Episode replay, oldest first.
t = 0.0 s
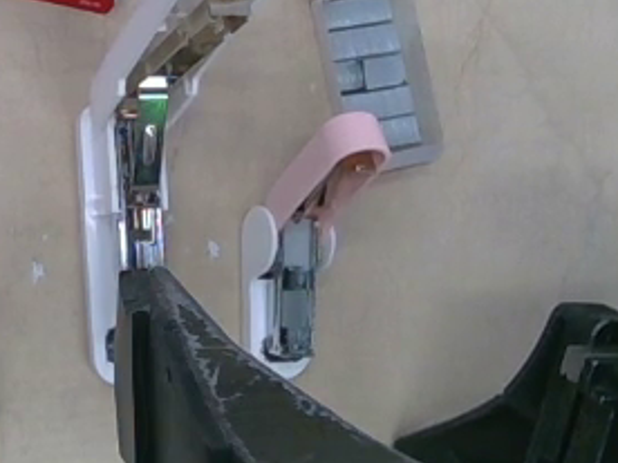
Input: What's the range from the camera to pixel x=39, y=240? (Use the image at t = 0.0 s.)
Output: About 0.35 m.
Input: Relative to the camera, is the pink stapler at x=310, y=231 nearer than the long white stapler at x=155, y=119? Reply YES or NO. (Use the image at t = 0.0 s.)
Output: NO.
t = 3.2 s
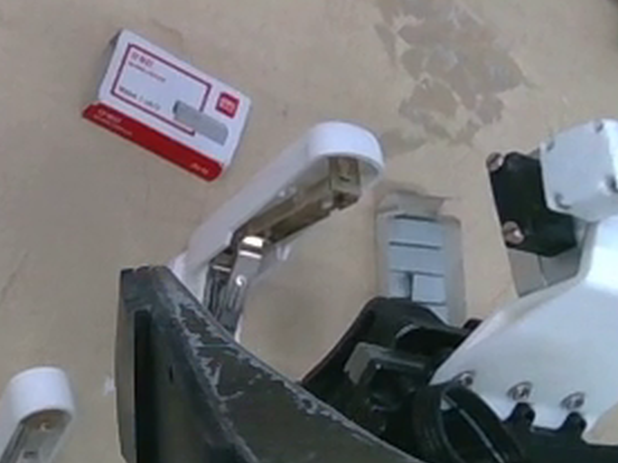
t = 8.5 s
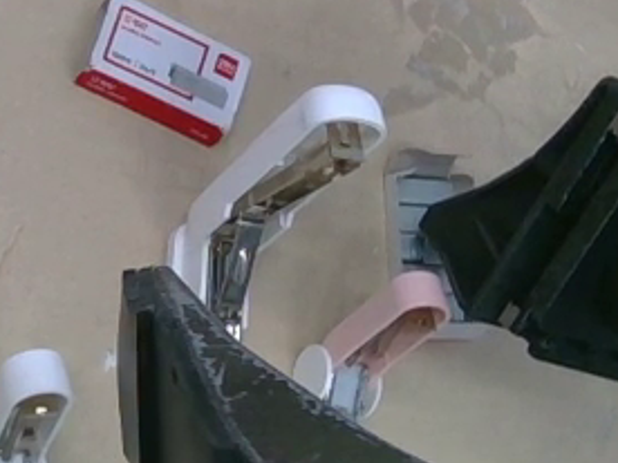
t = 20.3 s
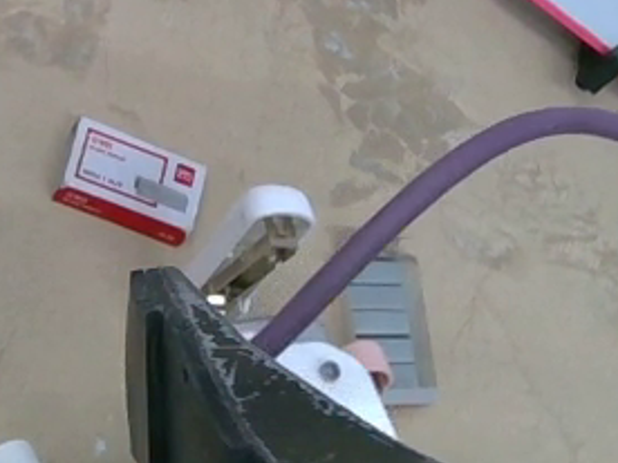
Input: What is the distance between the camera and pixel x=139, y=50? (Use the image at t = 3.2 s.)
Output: 0.41 m.
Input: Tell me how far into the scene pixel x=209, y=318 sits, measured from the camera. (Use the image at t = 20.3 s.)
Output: It's 0.12 m away.
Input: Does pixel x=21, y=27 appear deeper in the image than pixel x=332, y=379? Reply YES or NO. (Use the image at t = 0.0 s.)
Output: NO.
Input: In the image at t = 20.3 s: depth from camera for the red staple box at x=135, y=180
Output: Its depth is about 0.46 m.
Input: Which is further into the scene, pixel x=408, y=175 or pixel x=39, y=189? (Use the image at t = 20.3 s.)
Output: Farther: pixel x=408, y=175
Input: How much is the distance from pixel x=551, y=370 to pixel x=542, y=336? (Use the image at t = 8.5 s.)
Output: Around 0.14 m.
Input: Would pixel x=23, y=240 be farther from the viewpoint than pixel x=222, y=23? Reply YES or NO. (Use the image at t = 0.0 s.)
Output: YES.
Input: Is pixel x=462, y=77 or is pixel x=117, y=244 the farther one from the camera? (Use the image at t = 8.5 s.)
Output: I'd go with pixel x=462, y=77.
